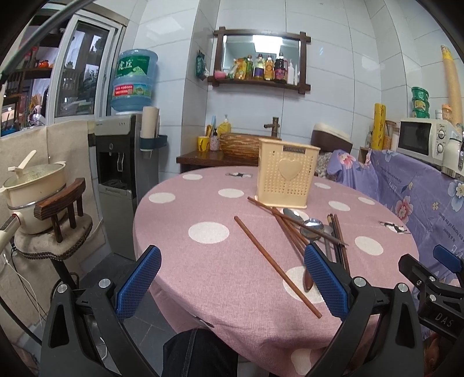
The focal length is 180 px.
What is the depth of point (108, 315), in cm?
4.2
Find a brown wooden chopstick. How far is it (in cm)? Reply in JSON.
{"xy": [248, 233], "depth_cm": 30.3}
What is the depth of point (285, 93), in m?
1.149
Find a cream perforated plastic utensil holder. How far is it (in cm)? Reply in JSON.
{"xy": [286, 165], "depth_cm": 38.6}
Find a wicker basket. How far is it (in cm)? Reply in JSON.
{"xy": [242, 146], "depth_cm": 92.8}
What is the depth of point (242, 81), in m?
1.101
